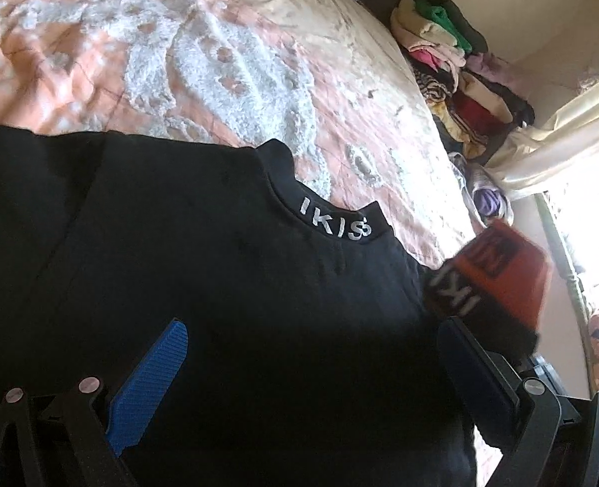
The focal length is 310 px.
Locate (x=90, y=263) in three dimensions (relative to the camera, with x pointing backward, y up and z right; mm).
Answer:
(-117, -9, -95)

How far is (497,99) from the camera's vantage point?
137.4 centimetres

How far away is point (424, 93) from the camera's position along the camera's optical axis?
1302 millimetres

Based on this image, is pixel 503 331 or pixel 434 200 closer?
pixel 503 331

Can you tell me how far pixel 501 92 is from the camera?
4.486 feet

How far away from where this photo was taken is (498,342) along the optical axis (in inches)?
6.12

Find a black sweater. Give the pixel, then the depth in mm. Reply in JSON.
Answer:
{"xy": [221, 319], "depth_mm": 156}

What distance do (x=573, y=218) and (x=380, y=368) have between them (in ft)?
6.343

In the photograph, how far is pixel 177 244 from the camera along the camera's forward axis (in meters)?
0.153

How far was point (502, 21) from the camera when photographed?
4.857ft

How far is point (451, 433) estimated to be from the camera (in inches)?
9.65

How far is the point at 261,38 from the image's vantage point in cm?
35.0

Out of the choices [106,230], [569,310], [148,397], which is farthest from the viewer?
[569,310]

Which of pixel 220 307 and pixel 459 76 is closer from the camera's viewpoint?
pixel 220 307

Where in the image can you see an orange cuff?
(506, 274)

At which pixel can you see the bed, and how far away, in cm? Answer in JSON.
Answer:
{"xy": [221, 43], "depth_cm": 27.5}

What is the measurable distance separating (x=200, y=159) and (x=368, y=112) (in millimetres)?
401

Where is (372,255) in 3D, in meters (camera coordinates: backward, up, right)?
(-0.275, -0.011, 0.066)

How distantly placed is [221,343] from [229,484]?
0.076m

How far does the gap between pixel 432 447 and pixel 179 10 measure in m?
0.523
